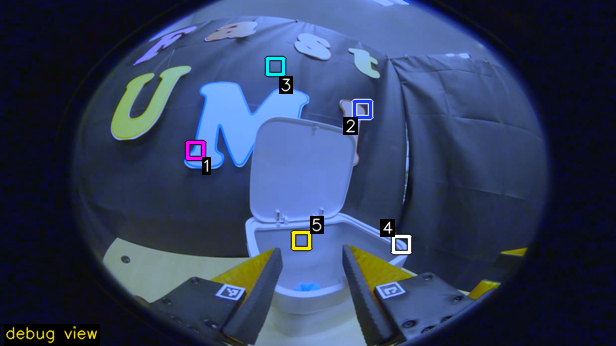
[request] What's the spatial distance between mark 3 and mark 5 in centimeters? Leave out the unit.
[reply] 65.2
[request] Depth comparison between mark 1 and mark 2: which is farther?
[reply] mark 2
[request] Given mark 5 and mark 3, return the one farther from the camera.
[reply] mark 3
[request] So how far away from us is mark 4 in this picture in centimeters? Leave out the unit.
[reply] 18.0
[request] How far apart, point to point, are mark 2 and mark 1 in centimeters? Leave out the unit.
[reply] 73.4
